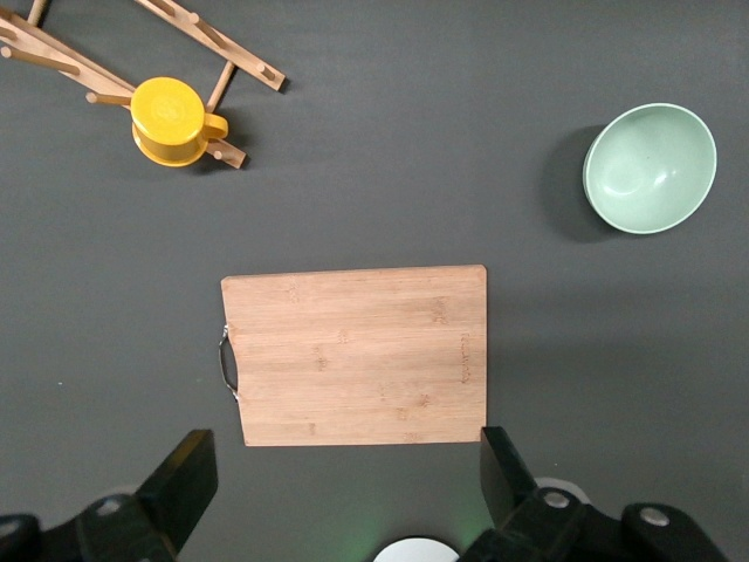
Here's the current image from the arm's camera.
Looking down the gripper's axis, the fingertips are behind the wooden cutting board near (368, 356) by 42.1 cm.
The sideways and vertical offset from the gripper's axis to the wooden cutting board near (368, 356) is 0.4 cm left and 6.6 cm down.
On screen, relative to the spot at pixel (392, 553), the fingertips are higher.
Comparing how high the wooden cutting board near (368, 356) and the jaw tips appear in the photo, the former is higher.
